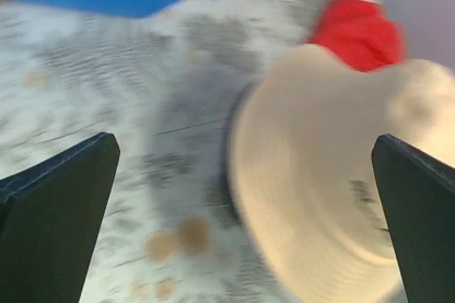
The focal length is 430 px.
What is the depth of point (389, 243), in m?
0.331
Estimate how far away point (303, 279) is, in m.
0.354
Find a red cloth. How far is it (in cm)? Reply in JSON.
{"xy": [352, 28], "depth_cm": 72.5}
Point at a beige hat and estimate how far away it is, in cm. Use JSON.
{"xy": [306, 129], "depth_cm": 35.6}
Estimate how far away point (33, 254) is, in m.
0.094
